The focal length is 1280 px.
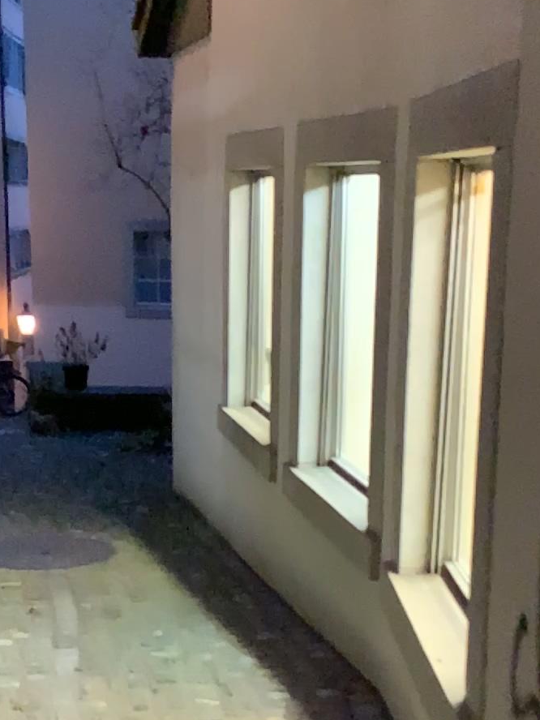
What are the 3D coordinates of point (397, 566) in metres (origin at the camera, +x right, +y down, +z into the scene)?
(0.38, 0.61, 3.79)

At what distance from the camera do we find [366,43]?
3.95 m

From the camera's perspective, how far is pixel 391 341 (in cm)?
395

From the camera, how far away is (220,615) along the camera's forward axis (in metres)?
4.88

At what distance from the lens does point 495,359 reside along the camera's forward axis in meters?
2.56

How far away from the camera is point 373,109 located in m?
3.89

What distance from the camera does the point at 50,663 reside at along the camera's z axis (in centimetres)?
427

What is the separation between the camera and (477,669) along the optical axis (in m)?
2.62

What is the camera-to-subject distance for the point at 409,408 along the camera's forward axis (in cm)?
383

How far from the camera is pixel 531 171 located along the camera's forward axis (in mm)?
2276
